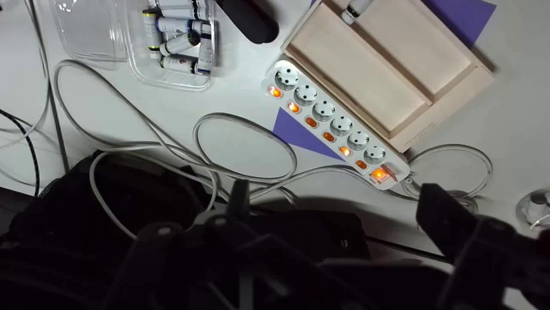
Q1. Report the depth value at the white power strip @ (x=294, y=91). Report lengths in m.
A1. Approximately 0.541 metres

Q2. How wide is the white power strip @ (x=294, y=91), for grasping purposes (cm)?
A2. Approximately 7.3 centimetres

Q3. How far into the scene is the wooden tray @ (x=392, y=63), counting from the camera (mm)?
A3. Approximately 520 millimetres

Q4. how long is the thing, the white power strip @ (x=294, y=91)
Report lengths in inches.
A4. Approximately 12.3 inches

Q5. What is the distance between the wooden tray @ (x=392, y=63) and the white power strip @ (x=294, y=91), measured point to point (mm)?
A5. Approximately 166 millimetres

